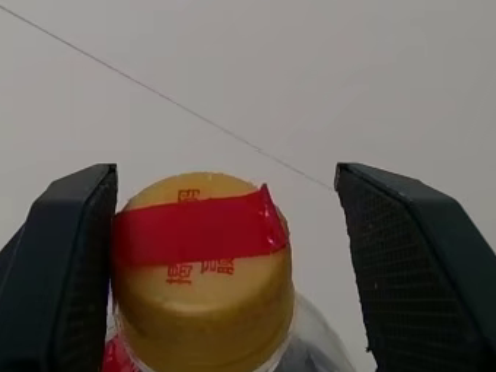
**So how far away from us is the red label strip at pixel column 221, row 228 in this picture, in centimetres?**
About 8.9 centimetres

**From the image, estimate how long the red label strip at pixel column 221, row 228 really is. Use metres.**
About 0.026 metres

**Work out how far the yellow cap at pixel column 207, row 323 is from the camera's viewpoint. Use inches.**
About 3.1 inches

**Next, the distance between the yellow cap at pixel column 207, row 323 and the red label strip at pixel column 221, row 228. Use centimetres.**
About 1.5 centimetres

